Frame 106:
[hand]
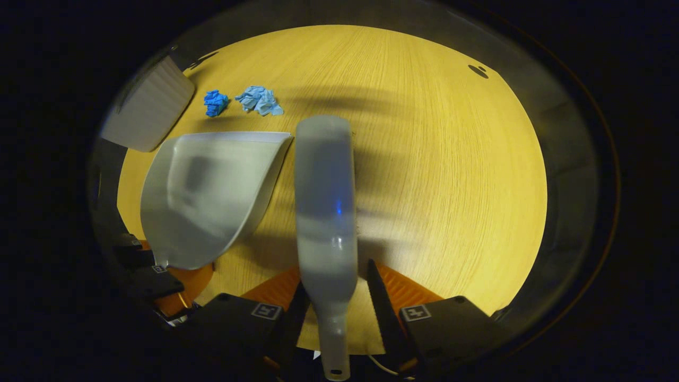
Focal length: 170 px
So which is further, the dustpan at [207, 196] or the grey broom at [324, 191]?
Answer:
dustpan
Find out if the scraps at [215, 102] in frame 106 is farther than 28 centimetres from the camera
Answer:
no
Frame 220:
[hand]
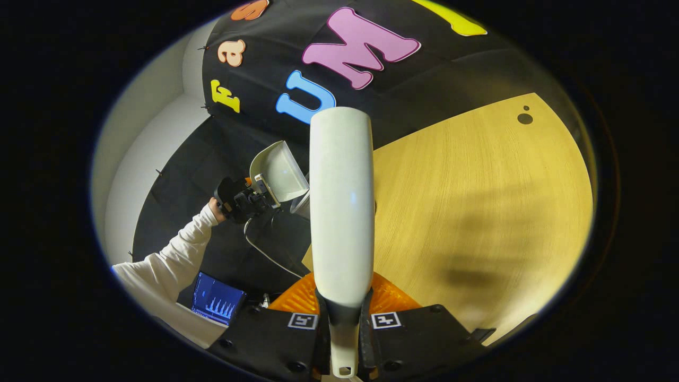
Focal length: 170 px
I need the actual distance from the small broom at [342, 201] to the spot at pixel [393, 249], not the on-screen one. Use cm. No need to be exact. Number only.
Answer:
44
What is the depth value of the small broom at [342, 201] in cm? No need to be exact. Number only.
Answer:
9
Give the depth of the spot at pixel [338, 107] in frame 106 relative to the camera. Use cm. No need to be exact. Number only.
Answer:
15
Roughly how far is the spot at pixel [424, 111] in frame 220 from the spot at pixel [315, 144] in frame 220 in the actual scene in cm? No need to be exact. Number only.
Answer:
63
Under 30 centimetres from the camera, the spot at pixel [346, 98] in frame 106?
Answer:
yes
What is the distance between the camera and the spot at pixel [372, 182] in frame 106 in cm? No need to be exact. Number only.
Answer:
14
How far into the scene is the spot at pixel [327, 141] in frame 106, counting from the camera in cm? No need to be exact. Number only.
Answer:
10
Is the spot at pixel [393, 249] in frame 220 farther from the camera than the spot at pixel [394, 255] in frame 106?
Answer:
yes
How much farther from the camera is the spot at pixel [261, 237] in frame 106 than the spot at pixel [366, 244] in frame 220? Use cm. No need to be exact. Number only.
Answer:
4
